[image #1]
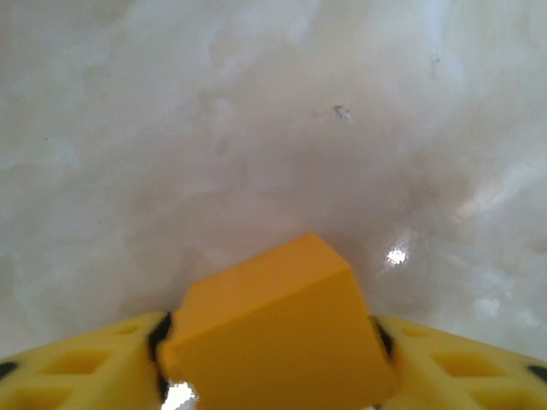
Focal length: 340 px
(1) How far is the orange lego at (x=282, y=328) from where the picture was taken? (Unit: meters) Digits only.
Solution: 0.065
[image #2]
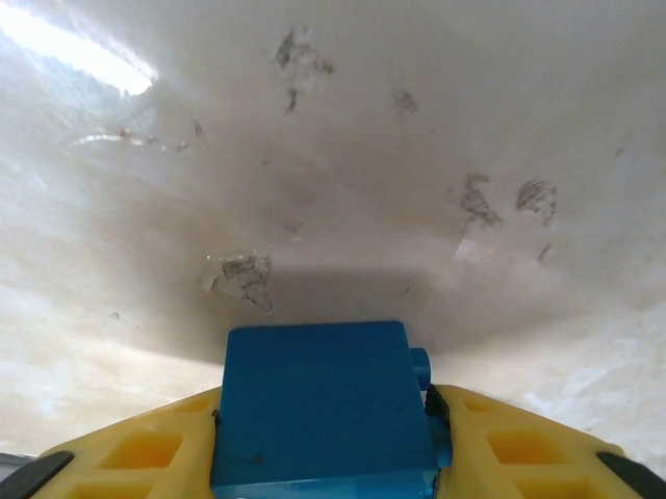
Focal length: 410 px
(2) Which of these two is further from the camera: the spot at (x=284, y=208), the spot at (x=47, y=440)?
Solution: spot at (x=47, y=440)
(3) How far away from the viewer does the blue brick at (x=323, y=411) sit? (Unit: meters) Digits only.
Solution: 0.078
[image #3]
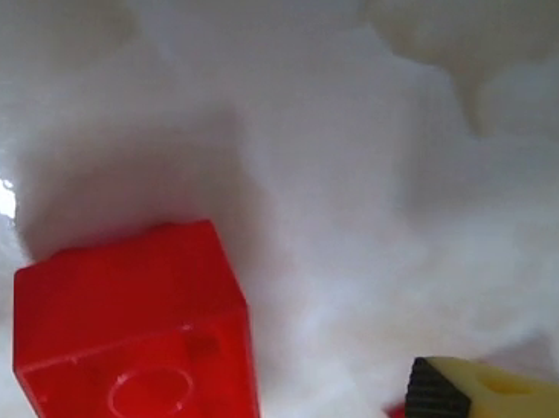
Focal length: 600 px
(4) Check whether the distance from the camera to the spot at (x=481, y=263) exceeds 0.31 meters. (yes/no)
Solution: No
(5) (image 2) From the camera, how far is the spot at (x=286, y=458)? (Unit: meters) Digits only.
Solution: 0.073
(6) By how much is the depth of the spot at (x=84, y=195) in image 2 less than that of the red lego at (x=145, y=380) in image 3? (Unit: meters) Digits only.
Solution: 0.021
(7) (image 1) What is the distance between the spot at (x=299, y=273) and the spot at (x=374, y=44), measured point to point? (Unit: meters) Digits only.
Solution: 0.064
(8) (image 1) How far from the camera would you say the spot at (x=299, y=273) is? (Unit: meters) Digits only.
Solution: 0.072
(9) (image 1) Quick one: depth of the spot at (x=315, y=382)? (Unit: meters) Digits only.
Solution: 0.067
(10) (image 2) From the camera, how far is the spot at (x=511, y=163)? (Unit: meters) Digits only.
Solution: 0.066
